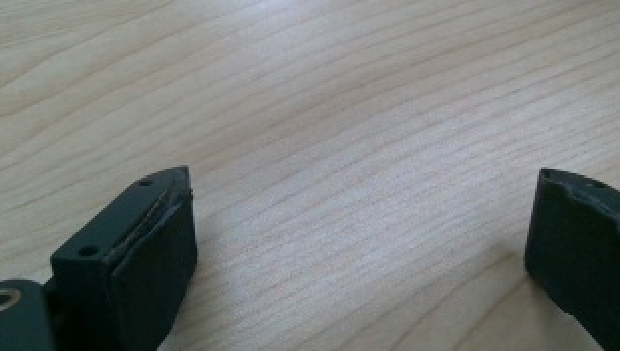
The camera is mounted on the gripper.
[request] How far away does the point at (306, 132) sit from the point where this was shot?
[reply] It's 118 millimeters away.
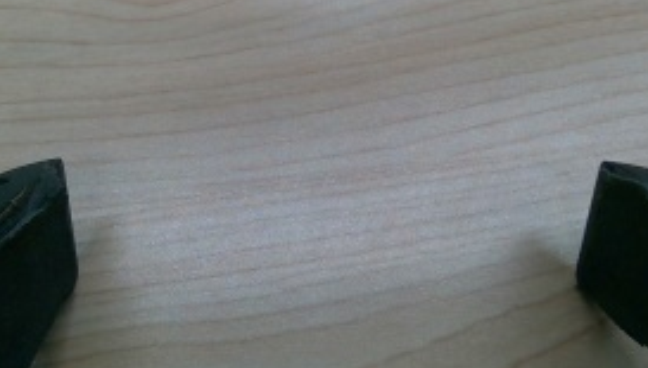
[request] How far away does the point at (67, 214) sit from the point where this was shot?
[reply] It's 78 millimeters away.
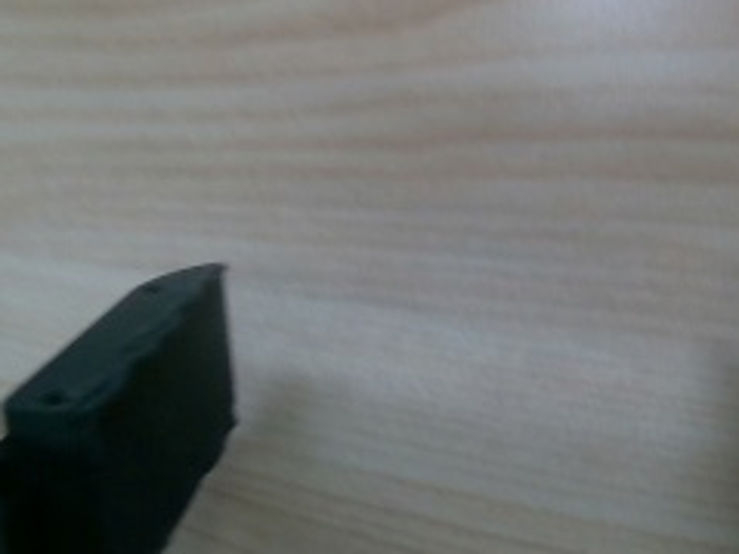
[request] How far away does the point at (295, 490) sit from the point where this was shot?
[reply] It's 103 millimeters away.
